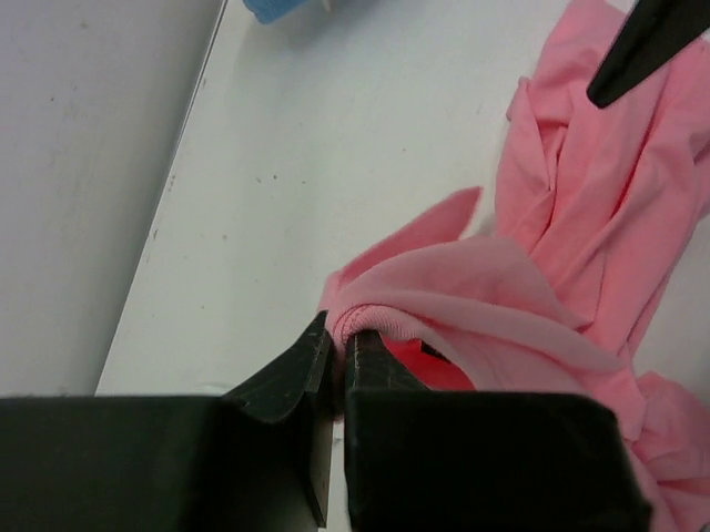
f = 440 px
Input: Which one is closer to the lens, pixel x=290, y=198 or pixel x=75, y=400, in this image?
Output: pixel x=75, y=400
Input: At what distance from the camera does pixel x=184, y=343 appear (millimeters)?
Output: 587 mm
Input: What's the depth of pixel x=163, y=38 in this frame (millimeters)?
Output: 626 mm
Input: In terms of distance from the camera, by what margin does pixel x=484, y=223 exceed pixel x=692, y=336 (millimeters)?
Output: 89 mm
Input: what is distance between pixel x=484, y=223 and pixel x=184, y=343
Measure in millimeters.
Output: 423 mm
